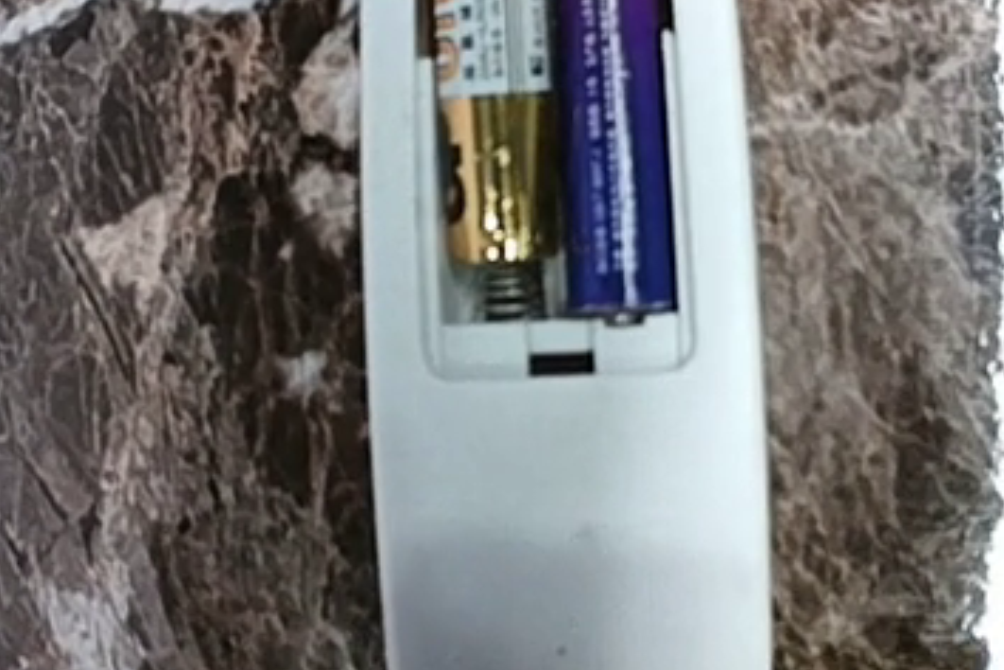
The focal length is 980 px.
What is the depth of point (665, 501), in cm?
8.1
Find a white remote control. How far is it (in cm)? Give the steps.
Position in the image: (571, 608)
Endpoints: (368, 349), (759, 328)
Apparent span = √((759 - 368)² + (349 - 328)²) = 392 px
Actual span ≈ 3.5 cm
Depth = focal length × actual span / apparent span = 980 × 3.5 / 392 = 8.8 cm
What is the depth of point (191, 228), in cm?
11.5
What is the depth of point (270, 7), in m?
0.116
